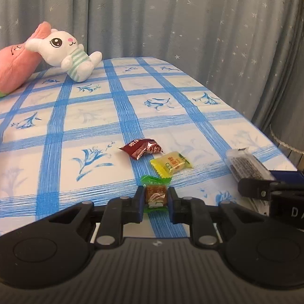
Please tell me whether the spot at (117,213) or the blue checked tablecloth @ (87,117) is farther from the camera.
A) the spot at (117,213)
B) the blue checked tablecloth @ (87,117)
B) the blue checked tablecloth @ (87,117)
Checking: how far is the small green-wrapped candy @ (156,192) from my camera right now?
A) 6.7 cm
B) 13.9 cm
B) 13.9 cm
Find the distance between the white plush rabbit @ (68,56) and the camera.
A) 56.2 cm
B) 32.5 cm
B) 32.5 cm
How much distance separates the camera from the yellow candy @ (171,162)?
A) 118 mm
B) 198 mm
B) 198 mm
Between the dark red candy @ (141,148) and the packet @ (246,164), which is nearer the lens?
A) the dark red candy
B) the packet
B) the packet
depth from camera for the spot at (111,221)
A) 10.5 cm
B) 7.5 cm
B) 7.5 cm
